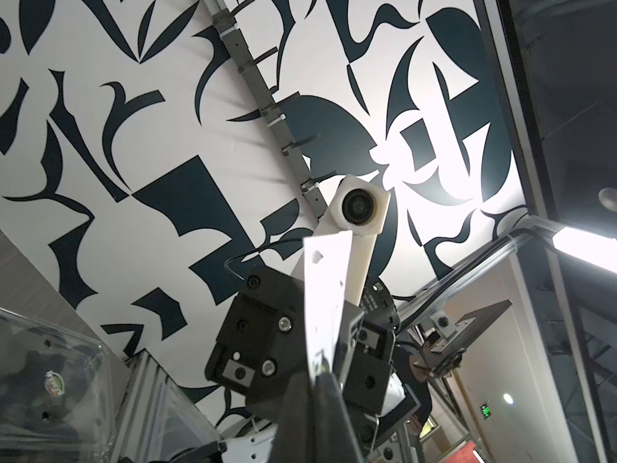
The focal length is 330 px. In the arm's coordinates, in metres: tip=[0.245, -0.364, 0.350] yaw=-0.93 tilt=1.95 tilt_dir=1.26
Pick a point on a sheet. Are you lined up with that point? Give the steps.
Sheet: at (324, 300)
Going straight down, the gripper lands at: (307, 392)
Gap right in the picture ≈ -0.018 m (measured in the arm's xy plane; from this camera angle, the point appears right of the landing spot)
Gap up in the picture ≈ -0.002 m
Picture right, in the arm's axes = (cos(yaw), sin(yaw)) = (cos(-0.93), sin(-0.93)) = (0.598, -0.802)
Picture up, in the arm's axes = (-sin(yaw), cos(yaw)) = (0.802, 0.598)
Move = gap right × picture right + gap up × picture up = -0.018 × (0.598, -0.802) + (-0.002) × (0.802, 0.598) = (-0.012, 0.013) m
New position = tip + move = (0.245, -0.364) + (-0.012, 0.013) = (0.233, -0.351) m
Length of the move = √((-0.012)² + 0.013²) = 0.018 m
Lined up (within 0.02 m)? 0.018 < 0.02, so yes
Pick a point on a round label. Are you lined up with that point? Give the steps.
Round label: at (56, 384)
Going straight down, the gripper lands at: (307, 392)
Gap right in the picture ≈ -0.097 m
Gap up in the picture ≈ 0.257 m
Picture right, in the arm's axes = (cos(yaw), sin(yaw)) = (cos(-0.93), sin(-0.93)) = (0.598, -0.802)
Picture up, in the arm's axes = (-sin(yaw), cos(yaw)) = (0.802, 0.598)
Move = gap right × picture right + gap up × picture up = -0.097 × (0.598, -0.802) + 0.257 × (0.802, 0.598) = (0.148, 0.231) m
New position = tip + move = (0.245, -0.364) + (0.148, 0.231) = (0.393, -0.133) m
Length of the move = √(0.148² + 0.231²) = 0.274 m
Lined up (within 0.02 m)? 0.274 ≥ 0.02, so no
